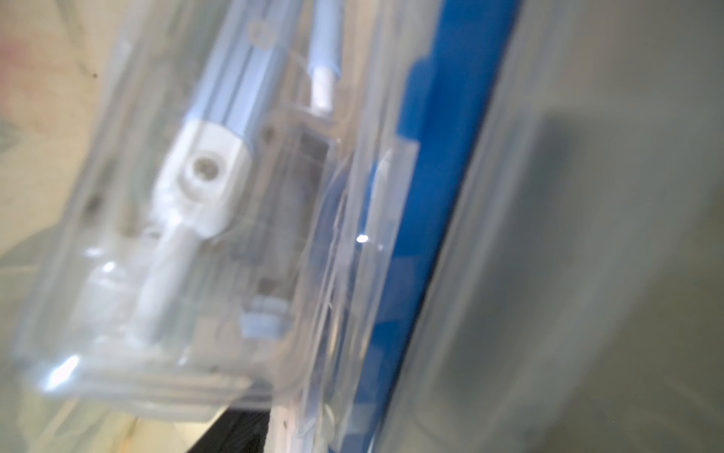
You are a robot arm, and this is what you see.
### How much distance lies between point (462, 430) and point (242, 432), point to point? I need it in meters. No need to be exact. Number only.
0.06

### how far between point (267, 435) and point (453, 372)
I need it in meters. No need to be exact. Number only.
0.07

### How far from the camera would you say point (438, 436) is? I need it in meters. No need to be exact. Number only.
0.09

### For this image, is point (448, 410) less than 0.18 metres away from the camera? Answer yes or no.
Yes

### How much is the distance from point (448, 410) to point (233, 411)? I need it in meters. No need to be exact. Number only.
0.07

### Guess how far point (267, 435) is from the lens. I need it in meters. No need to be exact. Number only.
0.09

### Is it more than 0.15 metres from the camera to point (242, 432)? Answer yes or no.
No

